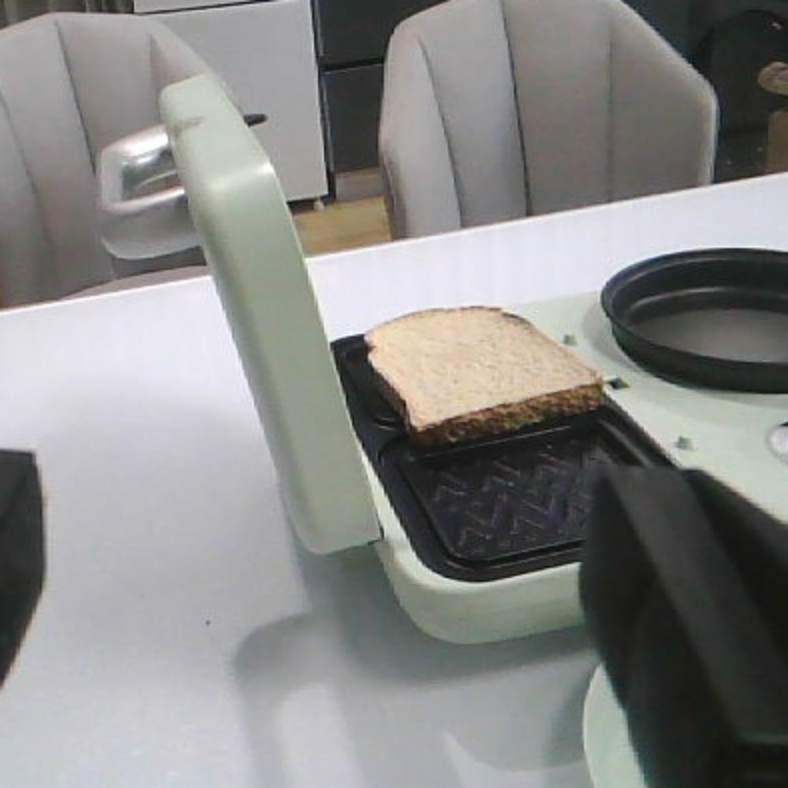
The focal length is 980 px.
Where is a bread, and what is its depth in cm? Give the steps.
Position in the image: (467, 373)
Edges: (384, 390), (565, 348)
Span in pixels = √((565 - 384)² + (390 - 348)²) = 186 px
True span ≈ 10.5 cm
Distance from the camera = focal length · true span / span in pixels = 980 · 10.5 / 186 = 55.3 cm
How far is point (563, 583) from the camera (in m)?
0.40
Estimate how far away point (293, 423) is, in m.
0.36
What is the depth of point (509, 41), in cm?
143.8
